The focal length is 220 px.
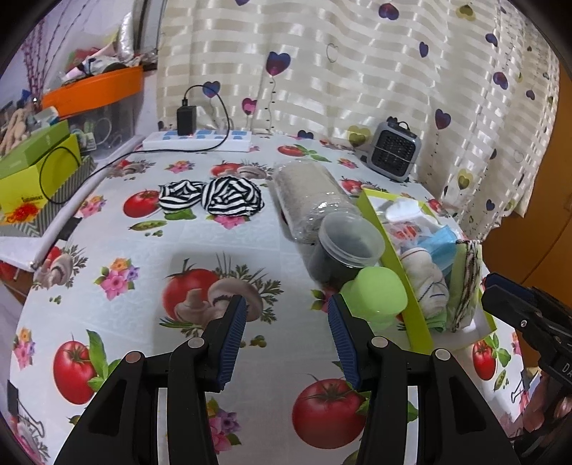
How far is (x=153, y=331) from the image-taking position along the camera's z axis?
16.5 cm

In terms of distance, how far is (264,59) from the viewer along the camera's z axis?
1.274 ft

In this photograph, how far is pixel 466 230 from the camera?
785 mm

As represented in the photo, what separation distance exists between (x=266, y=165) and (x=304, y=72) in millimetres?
271

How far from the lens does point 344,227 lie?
0.22 m

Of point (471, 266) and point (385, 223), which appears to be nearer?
point (471, 266)

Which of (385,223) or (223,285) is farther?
(385,223)

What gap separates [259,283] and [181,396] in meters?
0.17

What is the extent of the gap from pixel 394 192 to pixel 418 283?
0.31 metres

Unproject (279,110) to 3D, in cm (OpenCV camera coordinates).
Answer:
(-1.7, -34.5, 50.1)

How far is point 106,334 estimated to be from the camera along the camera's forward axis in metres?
0.15

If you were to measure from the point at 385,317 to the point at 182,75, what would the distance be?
25.32 inches

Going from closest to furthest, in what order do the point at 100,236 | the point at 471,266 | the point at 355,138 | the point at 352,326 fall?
the point at 352,326
the point at 471,266
the point at 100,236
the point at 355,138

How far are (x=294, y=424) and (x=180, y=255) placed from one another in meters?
0.21

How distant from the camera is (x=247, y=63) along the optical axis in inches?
15.53

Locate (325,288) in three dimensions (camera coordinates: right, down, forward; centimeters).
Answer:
(4.4, 5.0, 23.4)

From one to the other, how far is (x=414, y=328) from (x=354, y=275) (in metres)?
0.09

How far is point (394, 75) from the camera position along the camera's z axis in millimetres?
414

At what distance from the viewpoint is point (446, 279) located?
0.21 meters

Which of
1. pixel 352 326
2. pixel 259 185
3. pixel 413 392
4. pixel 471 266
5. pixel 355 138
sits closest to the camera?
pixel 352 326

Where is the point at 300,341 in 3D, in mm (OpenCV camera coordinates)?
(13, 90, 188)

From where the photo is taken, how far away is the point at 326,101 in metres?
0.48

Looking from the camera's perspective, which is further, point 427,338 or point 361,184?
point 361,184
